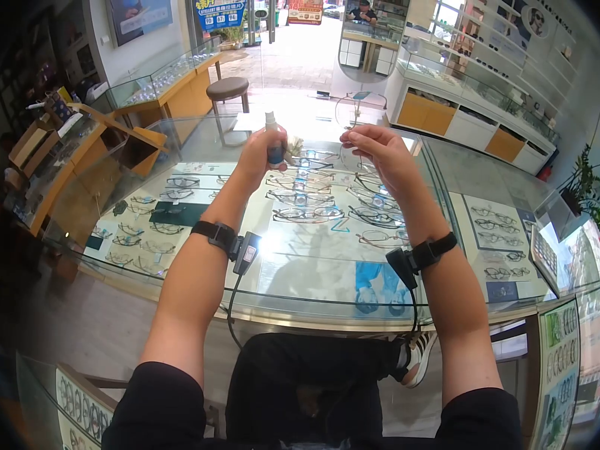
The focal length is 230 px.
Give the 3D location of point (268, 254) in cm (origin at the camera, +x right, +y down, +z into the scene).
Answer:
(-8.5, 8.0, 62.3)

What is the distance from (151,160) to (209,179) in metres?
0.27

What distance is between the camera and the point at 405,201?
314 millimetres

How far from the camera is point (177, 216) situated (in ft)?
2.20

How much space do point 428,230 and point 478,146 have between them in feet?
8.56

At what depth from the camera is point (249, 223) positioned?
677mm

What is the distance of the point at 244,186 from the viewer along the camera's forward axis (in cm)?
35.7

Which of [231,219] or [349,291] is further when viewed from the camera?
[349,291]

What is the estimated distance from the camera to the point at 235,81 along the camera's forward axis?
1502mm

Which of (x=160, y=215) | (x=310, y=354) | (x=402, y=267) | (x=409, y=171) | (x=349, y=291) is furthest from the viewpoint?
(x=160, y=215)

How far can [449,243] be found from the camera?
0.937 feet

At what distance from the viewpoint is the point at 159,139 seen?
19.65 inches

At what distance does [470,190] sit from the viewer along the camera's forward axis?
77.4cm

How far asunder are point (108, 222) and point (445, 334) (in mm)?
1048

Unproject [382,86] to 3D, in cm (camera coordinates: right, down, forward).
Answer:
(83.3, -143.7, 194.6)

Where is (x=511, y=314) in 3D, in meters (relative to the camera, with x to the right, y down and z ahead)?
(0.773, 0.322, 0.523)

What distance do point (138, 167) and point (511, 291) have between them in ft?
4.18

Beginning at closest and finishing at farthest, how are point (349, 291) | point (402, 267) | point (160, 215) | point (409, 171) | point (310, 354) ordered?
1. point (409, 171)
2. point (402, 267)
3. point (310, 354)
4. point (349, 291)
5. point (160, 215)

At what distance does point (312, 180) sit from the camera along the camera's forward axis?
48.1 cm

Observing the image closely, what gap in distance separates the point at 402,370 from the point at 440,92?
2208 millimetres

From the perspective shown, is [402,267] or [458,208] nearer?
[402,267]

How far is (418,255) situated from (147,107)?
2.43 metres

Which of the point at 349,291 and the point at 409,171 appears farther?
the point at 349,291
